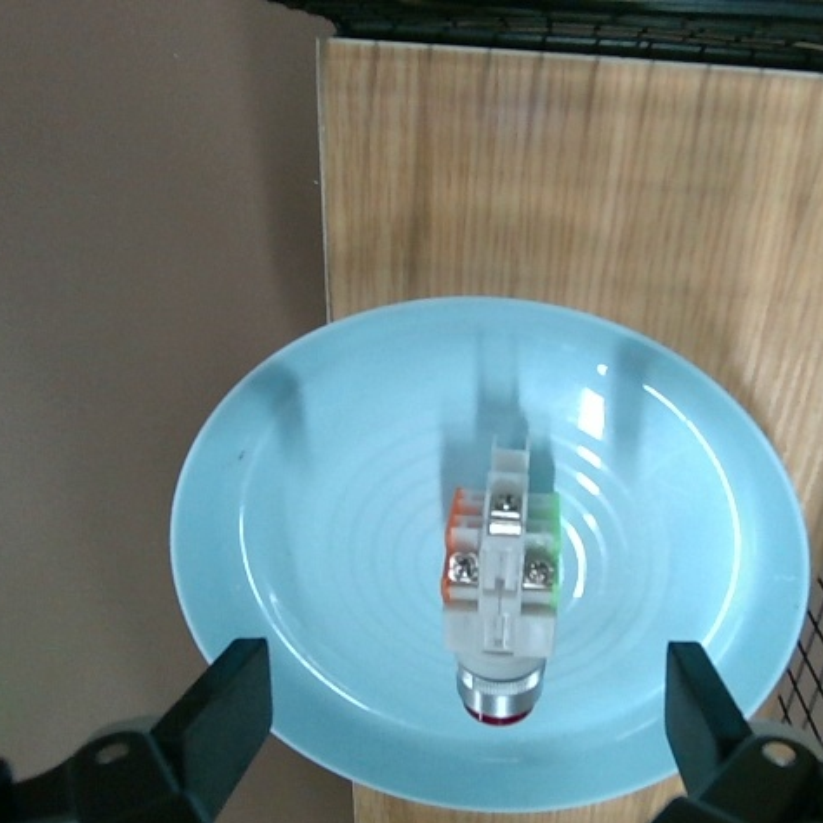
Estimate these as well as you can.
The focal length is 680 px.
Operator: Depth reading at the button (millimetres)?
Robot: 169mm
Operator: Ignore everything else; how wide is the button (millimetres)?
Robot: 29mm
